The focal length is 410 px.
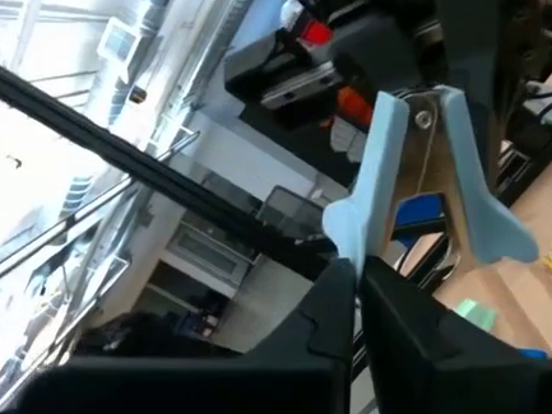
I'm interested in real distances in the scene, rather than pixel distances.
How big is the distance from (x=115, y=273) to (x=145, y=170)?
528.4 cm

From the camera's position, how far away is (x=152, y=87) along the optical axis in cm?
446.2

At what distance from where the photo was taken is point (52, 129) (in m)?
0.641

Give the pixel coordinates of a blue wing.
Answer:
(344, 238)

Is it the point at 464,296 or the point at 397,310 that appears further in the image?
the point at 464,296

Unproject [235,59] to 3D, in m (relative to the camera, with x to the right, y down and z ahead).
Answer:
(-0.018, -0.067, 0.188)

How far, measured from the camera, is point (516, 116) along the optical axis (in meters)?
0.561

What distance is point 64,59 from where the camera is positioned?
140.81 inches

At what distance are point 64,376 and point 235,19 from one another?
207.87 inches

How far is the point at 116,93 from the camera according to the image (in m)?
4.100

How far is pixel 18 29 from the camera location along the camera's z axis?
2905 millimetres

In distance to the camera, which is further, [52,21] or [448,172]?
[52,21]

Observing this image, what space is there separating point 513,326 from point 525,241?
0.412 meters

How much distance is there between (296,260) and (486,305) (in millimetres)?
292

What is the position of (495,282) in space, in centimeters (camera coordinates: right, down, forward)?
(29.8, 10.2, 53.5)

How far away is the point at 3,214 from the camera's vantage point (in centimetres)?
376.6

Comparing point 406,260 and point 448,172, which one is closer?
point 448,172

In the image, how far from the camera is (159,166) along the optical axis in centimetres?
65.9
